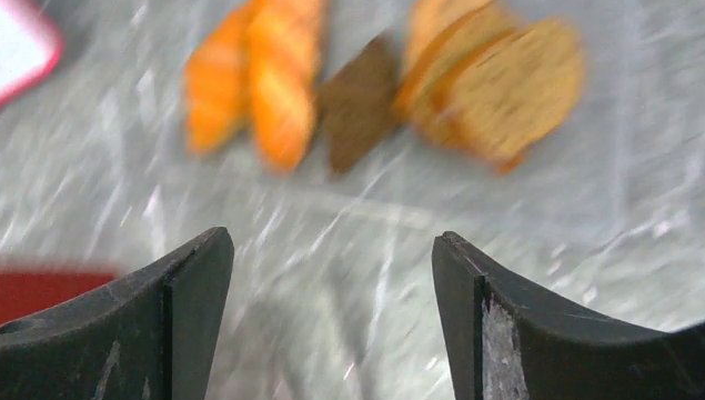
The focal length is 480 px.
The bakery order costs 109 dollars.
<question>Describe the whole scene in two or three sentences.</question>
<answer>Two dark gripper fingers reach in from the bottom of a blurry view of a grey, marble-patterned surface. Near the top, several bread-like items, including golden twisted pieces, a brown piece and round slices, lie on what looks like a clear tray. Parts of red objects show at the left edge.</answer>
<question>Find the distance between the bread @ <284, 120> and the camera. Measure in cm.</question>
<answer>37.3</answer>
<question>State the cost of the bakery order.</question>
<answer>109 dollars</answer>
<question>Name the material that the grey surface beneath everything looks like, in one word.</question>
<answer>Marble</answer>
